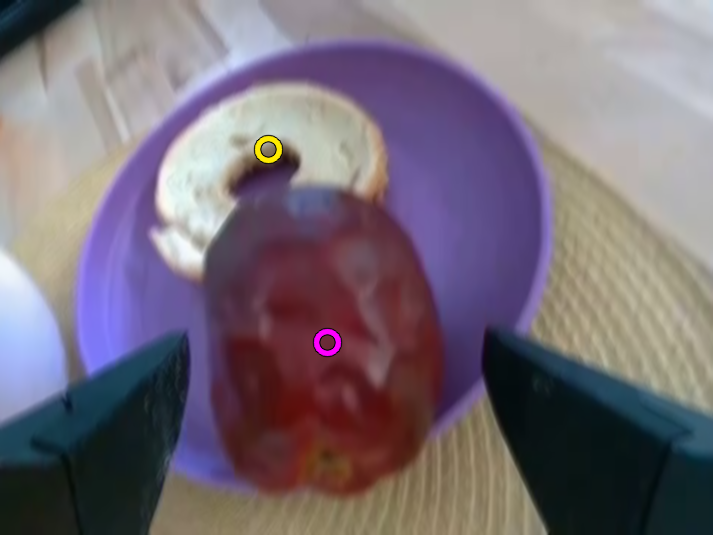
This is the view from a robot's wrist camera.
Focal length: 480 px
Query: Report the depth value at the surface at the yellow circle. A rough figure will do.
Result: 224 mm
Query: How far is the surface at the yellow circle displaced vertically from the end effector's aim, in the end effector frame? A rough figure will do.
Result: up by 29 mm
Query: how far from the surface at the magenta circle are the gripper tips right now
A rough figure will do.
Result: 4 mm
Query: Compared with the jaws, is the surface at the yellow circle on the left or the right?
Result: left
